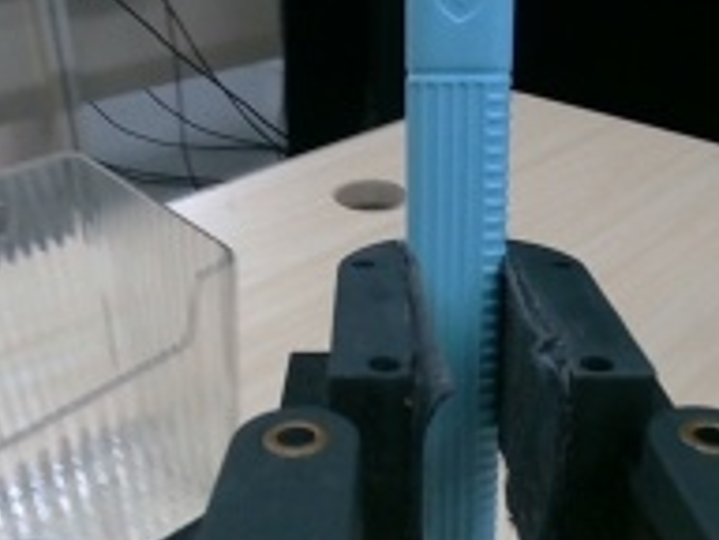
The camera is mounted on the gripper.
[INFO] camera distance pixel (x=645, y=283) minus pixel (x=454, y=155): 0.346 meters.
[INFO] depth of pixel (x=275, y=316): 0.410 meters.
[INFO] pixel (x=368, y=223) depth estimate: 0.501 meters.
[INFO] pixel (x=469, y=16)/pixel (x=140, y=151) closer to camera: Pixel (x=469, y=16).
[INFO] measured depth of pixel (x=84, y=320): 0.306 meters.
